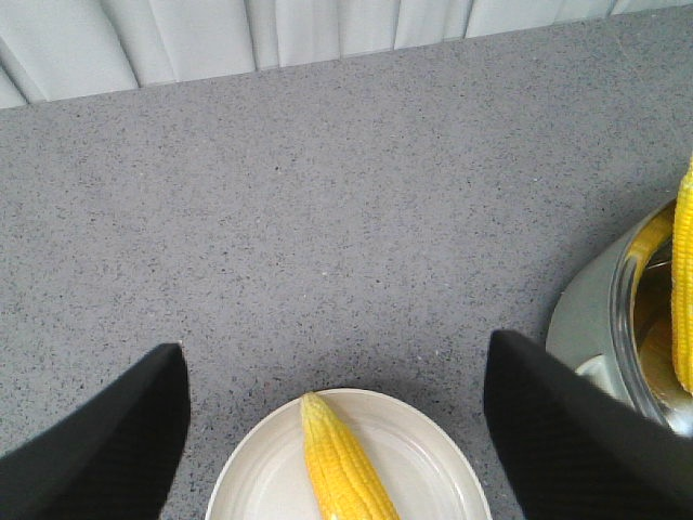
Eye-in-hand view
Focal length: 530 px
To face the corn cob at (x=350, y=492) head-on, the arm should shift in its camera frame down.
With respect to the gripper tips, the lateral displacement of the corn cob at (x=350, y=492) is 0.013 meters to the right.
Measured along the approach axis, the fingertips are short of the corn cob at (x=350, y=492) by 0.152 meters.
